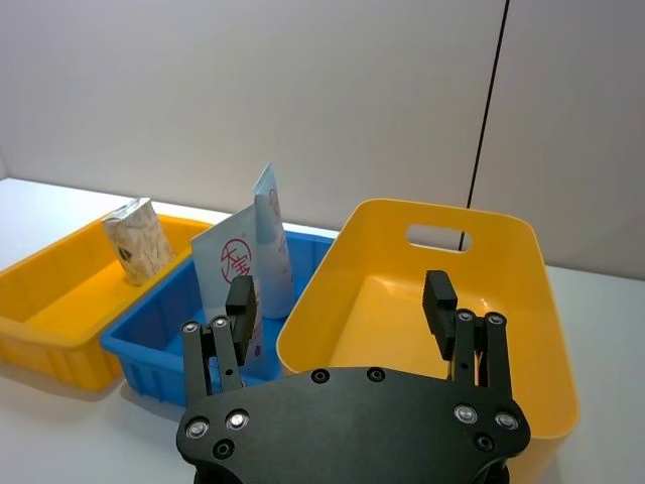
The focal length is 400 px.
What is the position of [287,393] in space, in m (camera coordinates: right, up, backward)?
(-0.011, -0.044, -0.113)

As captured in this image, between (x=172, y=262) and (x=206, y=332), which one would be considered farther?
(x=172, y=262)

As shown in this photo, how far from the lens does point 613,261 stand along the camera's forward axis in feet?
1.595

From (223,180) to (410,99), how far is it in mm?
329

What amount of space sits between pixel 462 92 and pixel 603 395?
0.341 metres

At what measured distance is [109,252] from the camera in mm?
540

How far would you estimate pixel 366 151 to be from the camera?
53.6cm

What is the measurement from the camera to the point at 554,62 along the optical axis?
412 mm

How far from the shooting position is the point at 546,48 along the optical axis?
41.0cm

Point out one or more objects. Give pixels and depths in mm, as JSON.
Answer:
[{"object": "small beige pack", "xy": [137, 241], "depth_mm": 477}]

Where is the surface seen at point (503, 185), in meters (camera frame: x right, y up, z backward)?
(0.221, 0.068, -0.488)

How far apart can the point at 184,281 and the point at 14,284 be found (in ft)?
0.638

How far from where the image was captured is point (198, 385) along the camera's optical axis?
0.134m

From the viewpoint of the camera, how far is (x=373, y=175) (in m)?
0.549

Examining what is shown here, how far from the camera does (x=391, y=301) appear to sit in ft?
1.496

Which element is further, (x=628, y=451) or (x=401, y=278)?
(x=401, y=278)

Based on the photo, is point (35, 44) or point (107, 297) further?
point (35, 44)

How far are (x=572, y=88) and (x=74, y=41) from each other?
2.325ft
